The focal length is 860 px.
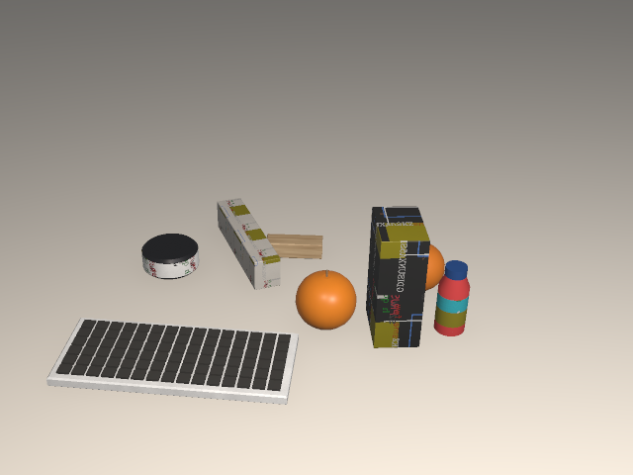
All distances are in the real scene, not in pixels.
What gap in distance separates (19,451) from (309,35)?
1587mm

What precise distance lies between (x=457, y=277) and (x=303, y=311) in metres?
0.21

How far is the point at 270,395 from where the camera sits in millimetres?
1047

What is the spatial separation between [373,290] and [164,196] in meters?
0.52

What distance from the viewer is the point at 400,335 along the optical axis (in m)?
1.14

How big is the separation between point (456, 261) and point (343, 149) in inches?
23.24

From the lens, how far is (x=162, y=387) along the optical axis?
1056mm

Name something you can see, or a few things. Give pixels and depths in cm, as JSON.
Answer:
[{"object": "box", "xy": [397, 276], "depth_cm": 109.5}, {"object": "block", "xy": [297, 245], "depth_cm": 133.0}]

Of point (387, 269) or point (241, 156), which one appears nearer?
point (387, 269)

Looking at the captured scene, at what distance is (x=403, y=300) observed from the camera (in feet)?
3.66

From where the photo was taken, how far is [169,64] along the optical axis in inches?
82.28

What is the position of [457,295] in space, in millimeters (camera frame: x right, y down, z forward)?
(188, 77, 1143)

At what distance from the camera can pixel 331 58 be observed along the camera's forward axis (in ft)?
7.07

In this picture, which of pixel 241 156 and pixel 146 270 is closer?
pixel 146 270

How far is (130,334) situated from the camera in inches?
44.81

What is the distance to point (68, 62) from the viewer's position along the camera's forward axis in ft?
6.84

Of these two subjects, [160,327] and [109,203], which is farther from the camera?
[109,203]

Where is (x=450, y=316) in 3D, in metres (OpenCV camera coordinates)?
(0.181, 0.106, 1.161)
